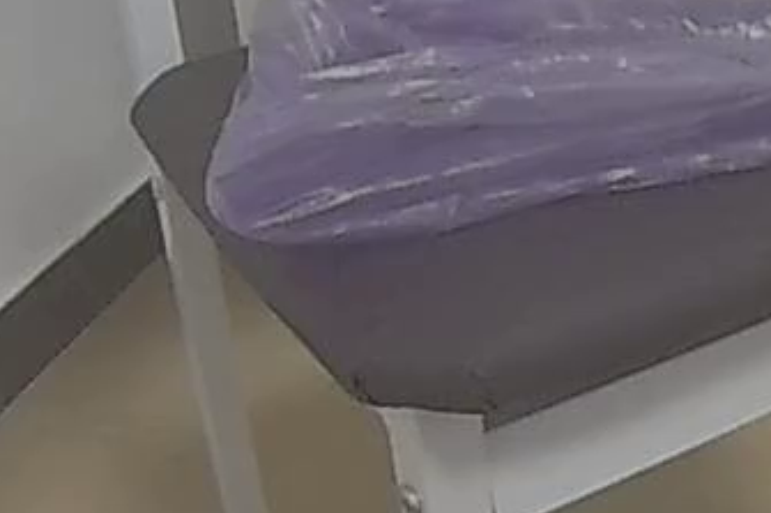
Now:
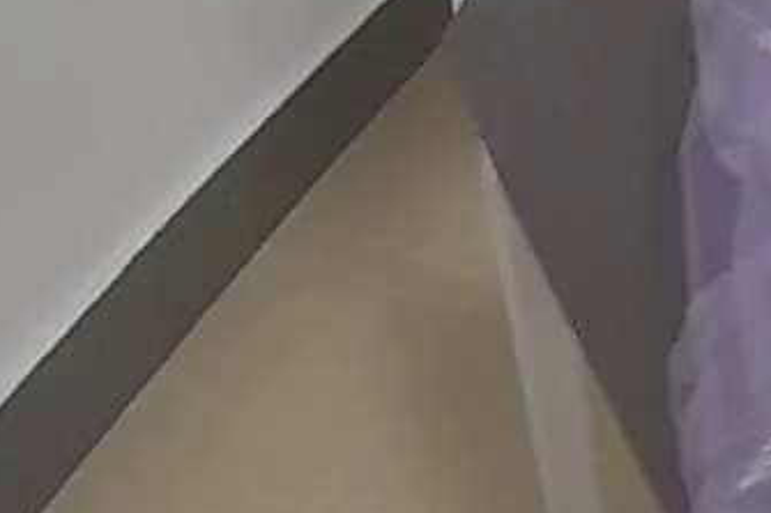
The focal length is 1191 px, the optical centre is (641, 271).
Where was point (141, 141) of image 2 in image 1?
out of view
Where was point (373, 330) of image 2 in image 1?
[100, 460]
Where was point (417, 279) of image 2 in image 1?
[134, 426]
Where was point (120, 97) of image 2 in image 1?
out of view
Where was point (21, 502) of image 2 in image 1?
out of view
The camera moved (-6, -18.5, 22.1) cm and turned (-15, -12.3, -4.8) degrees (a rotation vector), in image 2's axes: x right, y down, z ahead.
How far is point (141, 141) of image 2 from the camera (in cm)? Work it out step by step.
Match in image 1: out of view, so can't triangulate
Depth ~ 81.1 cm
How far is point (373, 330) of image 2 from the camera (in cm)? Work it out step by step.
Match in image 1: (100, 460)
Lens distortion: too large to triangulate
Depth ~ 88.2 cm
